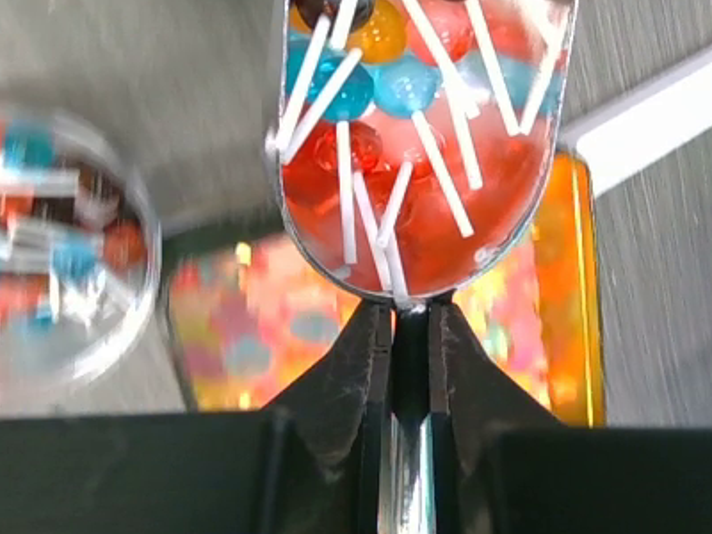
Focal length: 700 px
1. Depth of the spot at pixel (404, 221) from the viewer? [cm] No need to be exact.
13 cm
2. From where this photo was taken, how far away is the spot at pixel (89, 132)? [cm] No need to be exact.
25 cm
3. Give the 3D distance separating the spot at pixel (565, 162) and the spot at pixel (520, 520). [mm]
247 mm
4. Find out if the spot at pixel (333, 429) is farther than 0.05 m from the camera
yes
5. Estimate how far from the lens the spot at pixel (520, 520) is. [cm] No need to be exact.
4 cm
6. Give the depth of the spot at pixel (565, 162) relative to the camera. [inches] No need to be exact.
11 in
